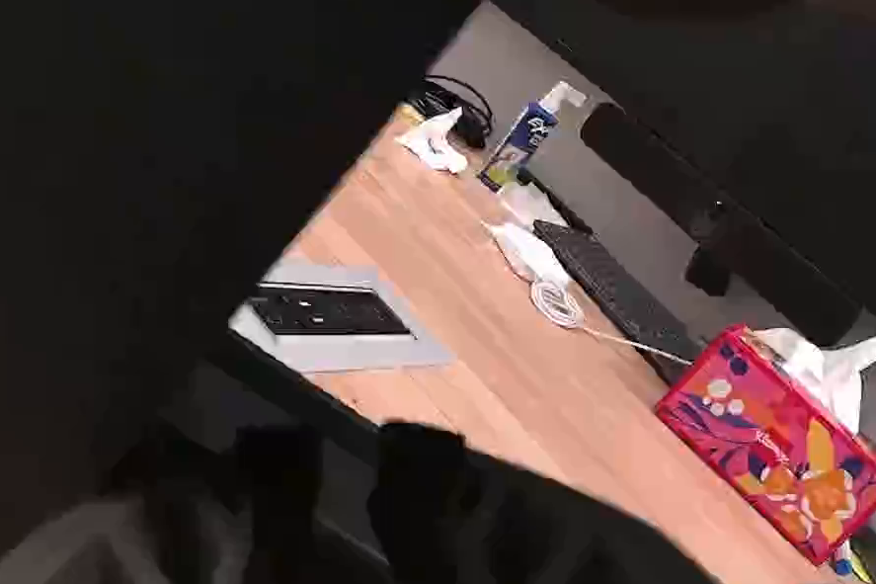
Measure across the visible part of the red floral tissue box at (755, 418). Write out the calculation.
Physical size ≈ 22.8 cm
Edges: (696, 362), (866, 521)
Apparent size = √((866 - 696)² + (521 - 362)²) = 233 px
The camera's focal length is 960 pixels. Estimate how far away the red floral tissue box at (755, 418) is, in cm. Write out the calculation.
Distance = focal length · physical size / apparent size = 960 · 22.8 / 233 = 93.9 cm
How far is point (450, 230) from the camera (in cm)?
111.1
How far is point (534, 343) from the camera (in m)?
0.96
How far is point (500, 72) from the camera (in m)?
1.68
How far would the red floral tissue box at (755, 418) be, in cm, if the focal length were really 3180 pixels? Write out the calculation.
Distance = focal length · physical size / apparent size = 3180 · 22.8 / 233 = 311.2 cm
